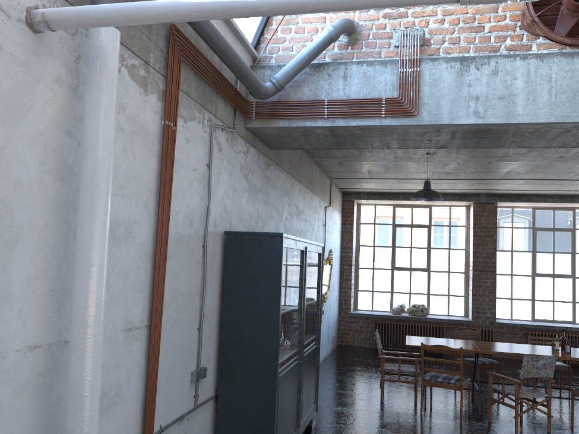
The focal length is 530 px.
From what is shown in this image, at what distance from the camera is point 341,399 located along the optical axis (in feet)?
26.1

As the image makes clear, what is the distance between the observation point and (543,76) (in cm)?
493

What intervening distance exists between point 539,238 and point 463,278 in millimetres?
2105

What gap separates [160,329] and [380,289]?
10921 mm

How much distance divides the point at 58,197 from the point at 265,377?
108 inches

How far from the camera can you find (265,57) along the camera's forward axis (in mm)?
5674

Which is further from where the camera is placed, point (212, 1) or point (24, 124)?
point (24, 124)

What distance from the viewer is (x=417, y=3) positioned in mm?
2056

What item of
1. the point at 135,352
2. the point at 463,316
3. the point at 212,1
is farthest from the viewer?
the point at 463,316

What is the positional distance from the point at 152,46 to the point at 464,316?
38.9 ft

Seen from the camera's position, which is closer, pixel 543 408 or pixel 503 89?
pixel 503 89

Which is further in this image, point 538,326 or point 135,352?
point 538,326

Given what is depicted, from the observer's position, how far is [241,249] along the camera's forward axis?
487 centimetres

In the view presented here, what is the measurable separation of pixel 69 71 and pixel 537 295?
13.0 m

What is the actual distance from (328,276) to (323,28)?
632cm

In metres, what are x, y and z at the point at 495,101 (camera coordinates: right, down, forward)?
(1.95, -1.09, 5.00)

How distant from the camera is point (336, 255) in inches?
501

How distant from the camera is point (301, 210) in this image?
857 cm

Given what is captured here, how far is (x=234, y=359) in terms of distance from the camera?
4.78 meters

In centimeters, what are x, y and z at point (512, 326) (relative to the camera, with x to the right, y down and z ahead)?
(525, 257, 1241)

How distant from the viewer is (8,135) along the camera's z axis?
7.57 feet

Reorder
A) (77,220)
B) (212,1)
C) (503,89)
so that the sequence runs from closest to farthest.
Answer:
(212,1)
(77,220)
(503,89)

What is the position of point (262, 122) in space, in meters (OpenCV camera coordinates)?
(-0.28, -0.99, 5.50)
